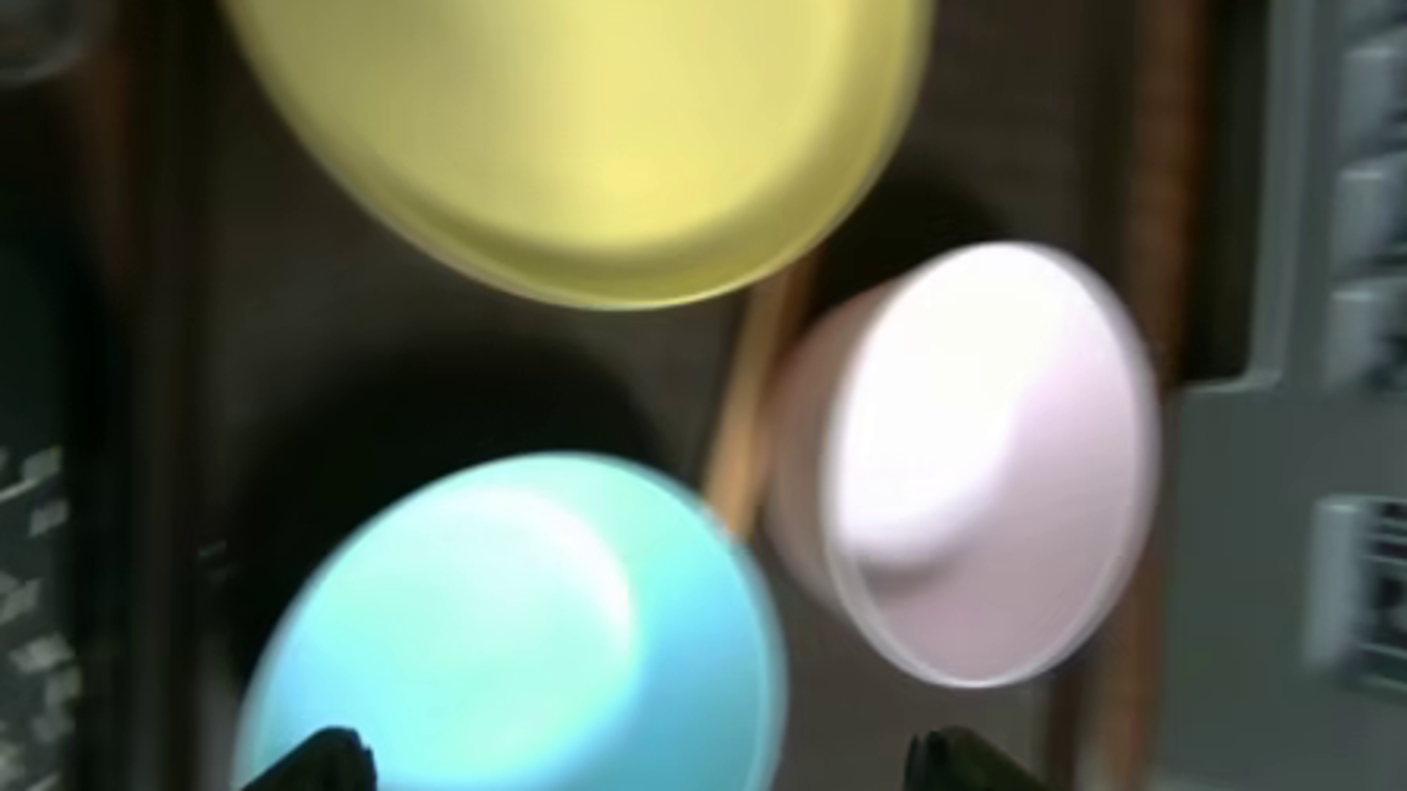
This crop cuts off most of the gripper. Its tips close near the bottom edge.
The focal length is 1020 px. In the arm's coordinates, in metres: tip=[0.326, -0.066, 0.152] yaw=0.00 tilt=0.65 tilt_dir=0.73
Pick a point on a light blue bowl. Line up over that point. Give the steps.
Light blue bowl: pixel (535, 632)
Spot straight below the gripper: (292, 538)
Error right in the image ~ 0.059 m
Error up in the image ~ -0.028 m
Image right, in the arm's axes = (cos(yaw), sin(yaw)) = (cos(0.00), sin(0.00)) = (1.000, 0.000)
Image up, in the arm's axes = (-sin(yaw), cos(yaw)) = (0.000, 1.000)
Move = error right * image right + error up * image up = 0.059 * (1.000, 0.000) + (-0.028) * (0.000, 1.000) = (0.059, -0.028) m
New position = tip + move = (0.326, -0.066) + (0.059, -0.028) = (0.385, -0.094) m
Length of the move = sqrt(0.059**2 + (-0.028)**2) = 0.065 m
Lined up to begin with (within 0.02 m)? 0.065 >= 0.02, so no
